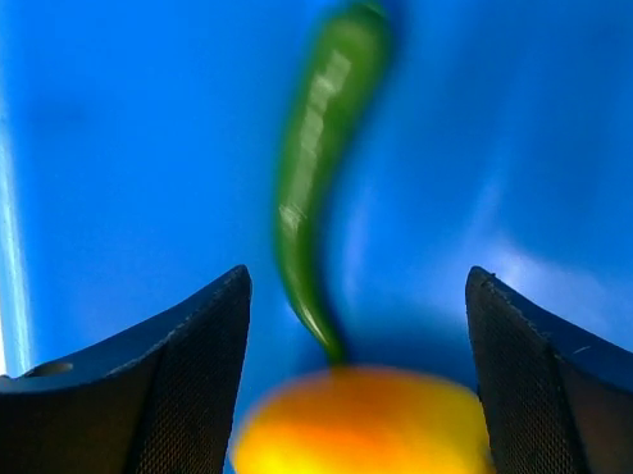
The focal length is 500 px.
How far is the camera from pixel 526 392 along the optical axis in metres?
0.096

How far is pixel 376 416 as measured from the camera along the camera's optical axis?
194mm

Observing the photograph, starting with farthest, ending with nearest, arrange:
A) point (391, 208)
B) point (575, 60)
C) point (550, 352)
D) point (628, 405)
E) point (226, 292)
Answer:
point (391, 208), point (575, 60), point (226, 292), point (550, 352), point (628, 405)

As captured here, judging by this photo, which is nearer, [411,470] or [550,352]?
[550,352]

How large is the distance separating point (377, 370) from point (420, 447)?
5.0 cm

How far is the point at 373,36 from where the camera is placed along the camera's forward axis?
0.182 m

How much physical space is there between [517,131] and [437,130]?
0.102 ft

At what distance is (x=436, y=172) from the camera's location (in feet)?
0.666

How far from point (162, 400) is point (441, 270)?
14.8cm

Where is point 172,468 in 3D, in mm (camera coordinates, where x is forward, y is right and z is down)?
(94, -27, 43)

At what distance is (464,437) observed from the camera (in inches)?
7.24

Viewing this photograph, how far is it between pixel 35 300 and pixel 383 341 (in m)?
0.141

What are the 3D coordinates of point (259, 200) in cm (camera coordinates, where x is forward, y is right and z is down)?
(22.2, -2.5, -1.7)

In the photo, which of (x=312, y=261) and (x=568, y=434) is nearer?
(x=568, y=434)

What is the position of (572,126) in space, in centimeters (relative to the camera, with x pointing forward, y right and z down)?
(17.4, 9.4, -4.1)

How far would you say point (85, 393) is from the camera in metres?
0.067

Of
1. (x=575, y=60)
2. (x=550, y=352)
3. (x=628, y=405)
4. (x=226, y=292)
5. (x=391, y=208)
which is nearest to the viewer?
(x=628, y=405)

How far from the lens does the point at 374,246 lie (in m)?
0.224

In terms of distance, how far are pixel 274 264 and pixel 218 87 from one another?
3.26 inches

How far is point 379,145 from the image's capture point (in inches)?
8.33

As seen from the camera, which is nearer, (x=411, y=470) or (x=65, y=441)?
(x=65, y=441)

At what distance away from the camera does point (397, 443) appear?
18.4 centimetres

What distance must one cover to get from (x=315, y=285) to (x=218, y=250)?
0.049 m
